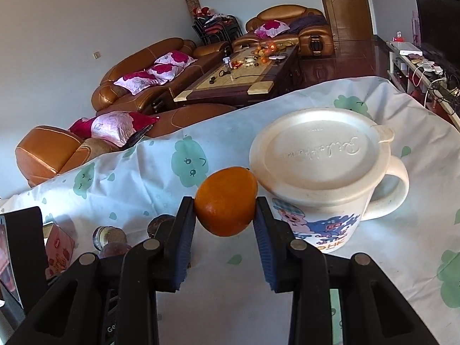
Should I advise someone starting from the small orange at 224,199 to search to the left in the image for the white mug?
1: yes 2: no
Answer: 2
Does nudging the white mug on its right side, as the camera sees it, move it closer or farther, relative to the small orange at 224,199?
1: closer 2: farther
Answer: 1
